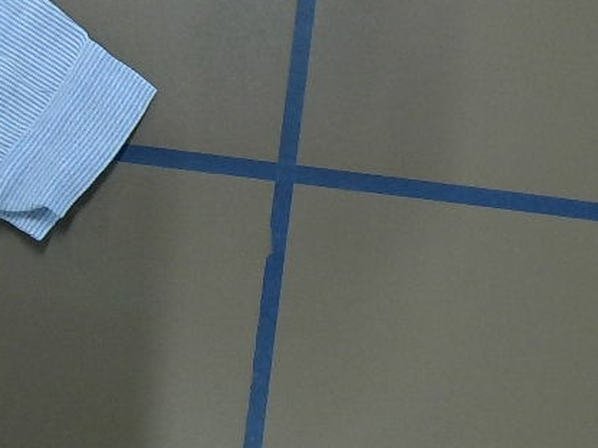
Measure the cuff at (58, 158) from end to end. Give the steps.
Actual size ≈ 10.2 cm
Endpoints: (12, 223), (124, 65)
Size in pixels = √((124 − 12)² + (223 − 65)²) = 194 px
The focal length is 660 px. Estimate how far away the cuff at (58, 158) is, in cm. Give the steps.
Distance from the camera = focal length × actual size / size in pixels = 660 × 10.2 / 194 = 34.7 cm
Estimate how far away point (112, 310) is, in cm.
35.3
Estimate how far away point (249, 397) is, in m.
0.355
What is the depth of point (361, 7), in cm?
36.0
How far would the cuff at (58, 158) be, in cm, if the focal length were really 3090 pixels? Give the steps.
Distance from the camera = focal length × actual size / size in pixels = 3090 × 10.2 / 194 = 162.5 cm
